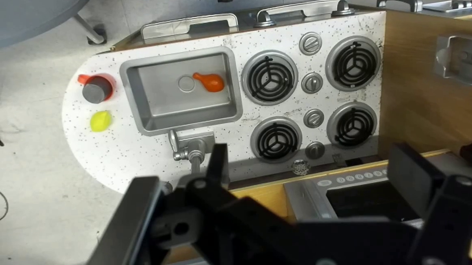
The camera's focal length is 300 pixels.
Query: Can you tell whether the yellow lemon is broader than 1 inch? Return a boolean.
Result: True
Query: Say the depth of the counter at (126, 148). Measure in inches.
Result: 28.9
